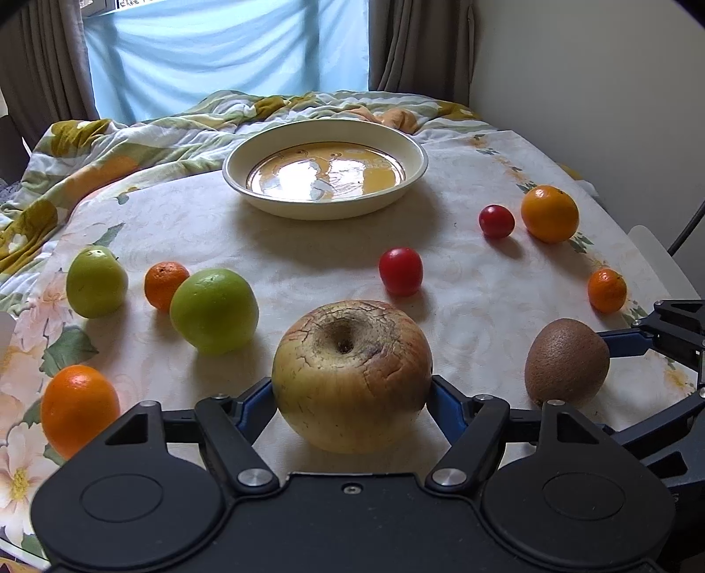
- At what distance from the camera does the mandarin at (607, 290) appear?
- 19.9 cm
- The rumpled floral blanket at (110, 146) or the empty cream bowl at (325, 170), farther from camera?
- The rumpled floral blanket
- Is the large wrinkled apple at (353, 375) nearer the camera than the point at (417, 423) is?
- Yes
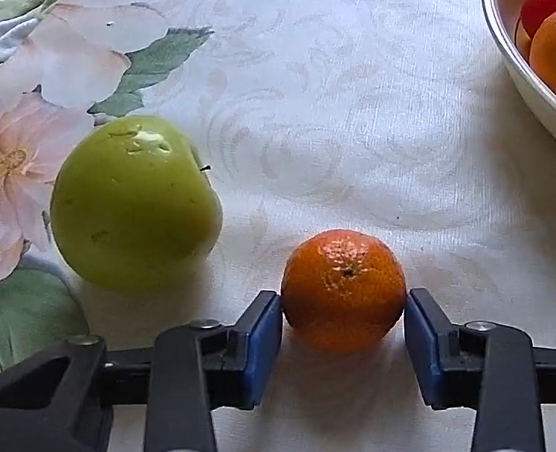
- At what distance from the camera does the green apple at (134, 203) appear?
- 15.1 cm
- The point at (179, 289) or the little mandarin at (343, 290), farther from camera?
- The point at (179, 289)
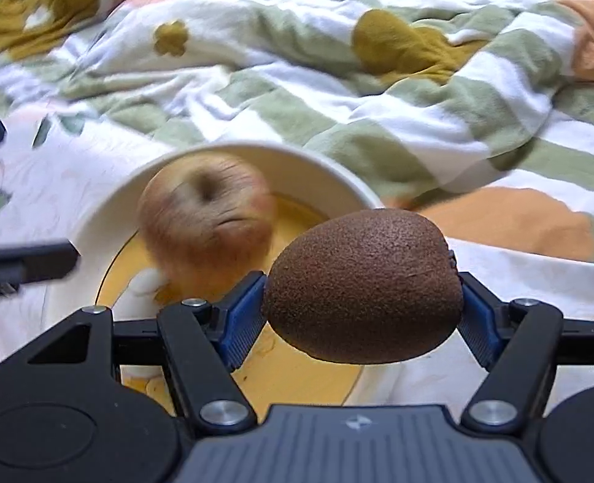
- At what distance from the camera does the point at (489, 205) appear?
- 42.1 cm
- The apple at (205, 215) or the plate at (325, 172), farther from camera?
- The plate
